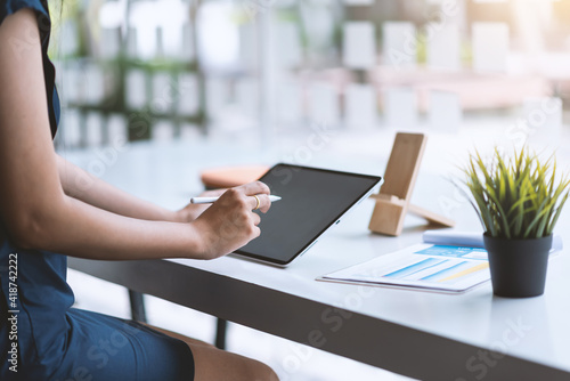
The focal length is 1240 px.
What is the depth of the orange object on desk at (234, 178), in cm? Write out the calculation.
Edges: (199, 176), (268, 169)
True size ≈ 13.5 cm
Size in pixels = √((268 - 199)² + (176 - 169)²) = 69 px
Depth = focal length × true size / size in pixels = 1240 × 13.5 / 69 = 242.6 cm
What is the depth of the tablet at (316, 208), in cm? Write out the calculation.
Edges: (234, 253), (380, 178)
True size ≈ 24.0 cm
Size in pixels = √((380 - 234)² + (253 - 178)²) = 164 px
Depth = focal length × true size / size in pixels = 1240 × 24.0 / 164 = 181.5 cm
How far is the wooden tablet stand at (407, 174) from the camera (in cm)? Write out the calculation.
Edges: (397, 132), (396, 236)
True size ≈ 16.3 cm
Size in pixels = √((397 - 396)² + (236 - 132)²) = 104 px
Depth = focal length × true size / size in pixels = 1240 × 16.3 / 104 = 194.3 cm
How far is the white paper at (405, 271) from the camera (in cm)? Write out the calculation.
Edges: (319, 278), (490, 277)
True size ≈ 23.0 cm
Size in pixels = √((490 - 319)² + (278 - 277)²) = 171 px
Depth = focal length × true size / size in pixels = 1240 × 23.0 / 171 = 166.8 cm
